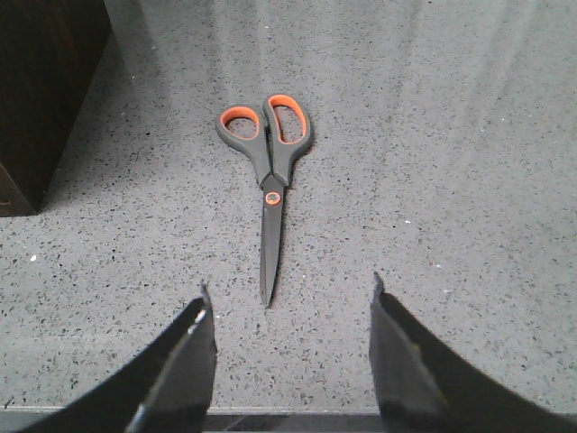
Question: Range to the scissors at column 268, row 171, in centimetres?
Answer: 32.9 centimetres, roughly.

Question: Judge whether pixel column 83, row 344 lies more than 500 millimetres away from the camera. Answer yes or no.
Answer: No.

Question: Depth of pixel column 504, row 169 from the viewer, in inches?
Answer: I'd estimate 13.6 inches.

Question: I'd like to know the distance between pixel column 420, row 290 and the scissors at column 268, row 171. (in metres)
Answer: My estimate is 0.136 metres.

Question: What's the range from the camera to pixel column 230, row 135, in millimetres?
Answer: Its depth is about 352 millimetres.

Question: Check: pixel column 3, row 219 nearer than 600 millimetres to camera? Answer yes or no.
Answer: Yes.

